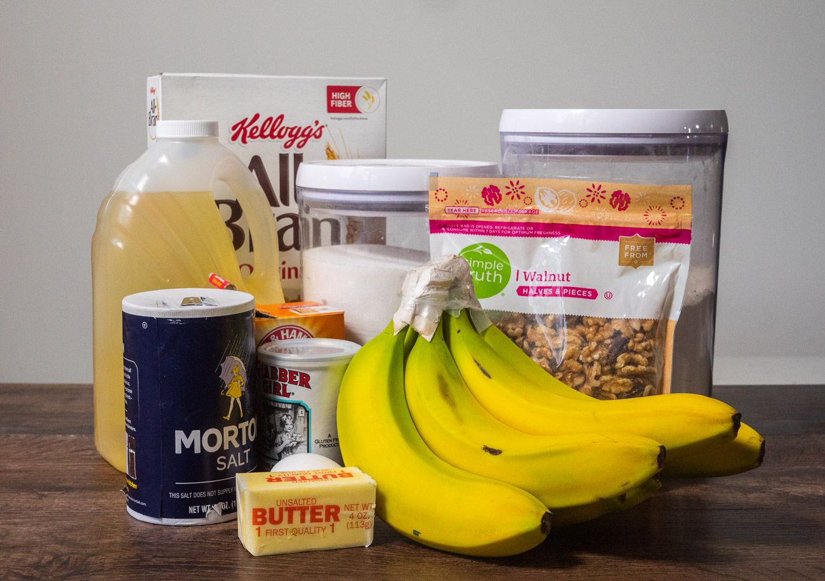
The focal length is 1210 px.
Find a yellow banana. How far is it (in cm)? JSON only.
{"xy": [584, 415], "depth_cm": 73.6}
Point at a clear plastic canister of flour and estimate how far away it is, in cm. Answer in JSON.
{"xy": [643, 166], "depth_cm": 84.9}
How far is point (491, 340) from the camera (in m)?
0.791
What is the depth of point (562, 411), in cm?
74.0
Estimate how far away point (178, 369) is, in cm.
71.3
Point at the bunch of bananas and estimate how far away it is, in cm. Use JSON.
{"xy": [512, 441], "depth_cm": 71.0}
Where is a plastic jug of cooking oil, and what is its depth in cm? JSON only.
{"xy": [168, 249], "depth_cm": 81.8}
